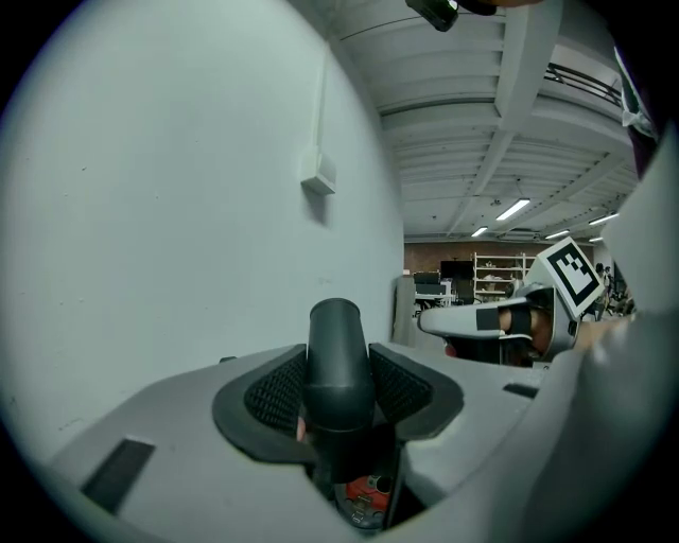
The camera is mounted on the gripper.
### Which object lies further away from the lens, the dark wand or the spot at pixel (241, 268)?
the spot at pixel (241, 268)

### The spot at pixel (197, 355) is less than 0.3 m from camera, true? Yes or no?
yes

